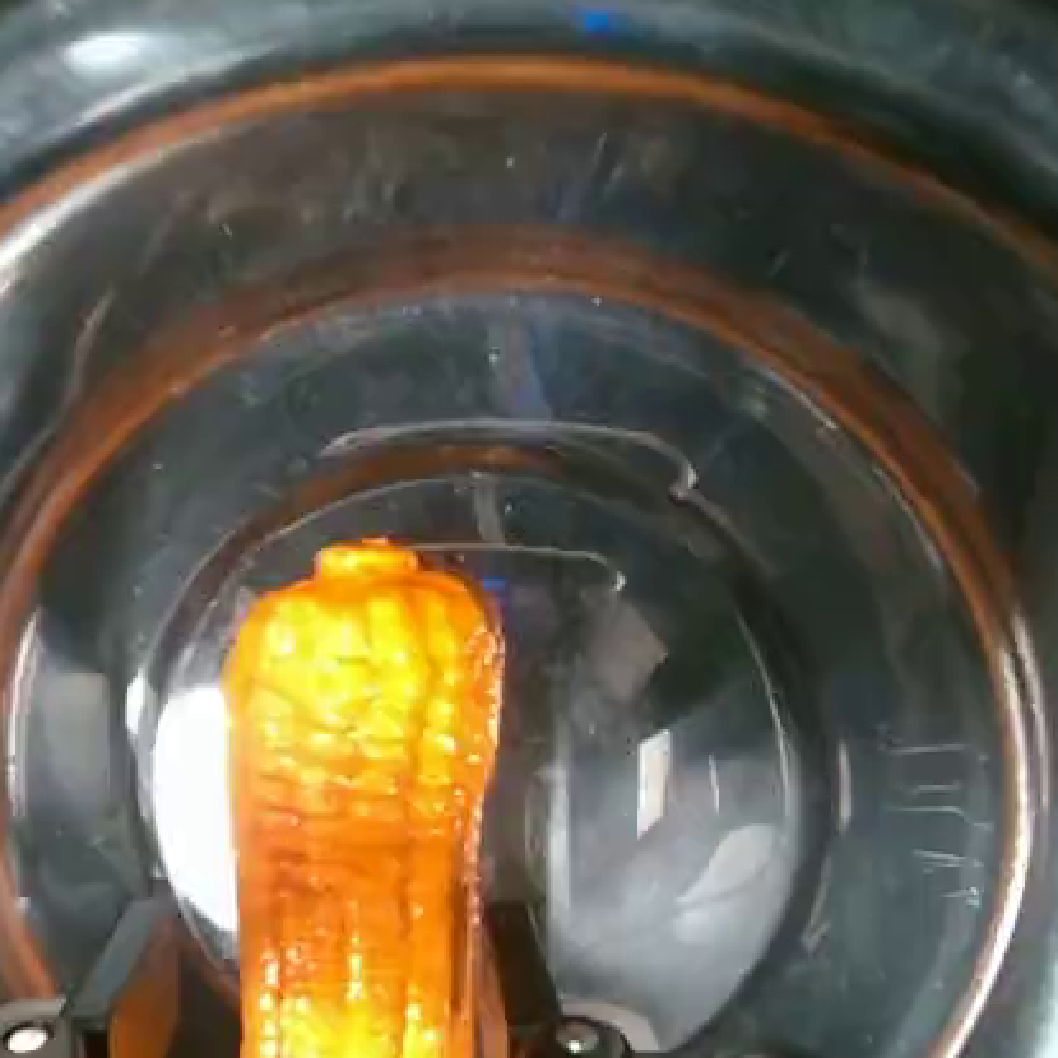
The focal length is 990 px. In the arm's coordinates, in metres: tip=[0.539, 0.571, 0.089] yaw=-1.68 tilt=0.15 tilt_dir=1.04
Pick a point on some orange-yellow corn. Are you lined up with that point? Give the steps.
Orange-yellow corn: pixel (358, 845)
Where the gripper would land: (331, 941)
Offset right in the picture ≈ 0.006 m
Offset up in the picture ≈ 0.018 m
Picture right, in the arm's axes = (cos(yaw), sin(yaw)) = (cos(-1.68), sin(-1.68)) = (-0.109, -0.994)
Picture up, in the arm's axes = (-sin(yaw), cos(yaw)) = (0.994, -0.109)
Move = offset right × picture right + offset up × picture up = 0.006 × (-0.109, -0.994) + 0.018 × (0.994, -0.109) = (0.017, -0.008) m
Goal = tip + move = (0.539, 0.571) + (0.017, -0.008) = (0.556, 0.563) m
Distance to move = √(0.017² + (-0.008)²) = 0.019 m
Lined up (within 0.02 m)? 0.019 < 0.02, so yes
